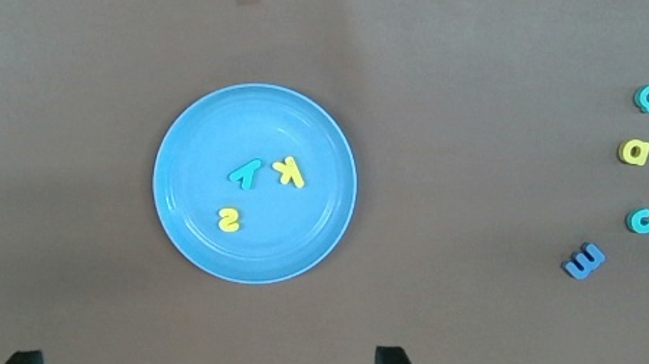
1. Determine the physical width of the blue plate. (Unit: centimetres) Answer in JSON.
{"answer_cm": 19.7}
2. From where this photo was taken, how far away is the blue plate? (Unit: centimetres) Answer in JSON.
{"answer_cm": 55.7}
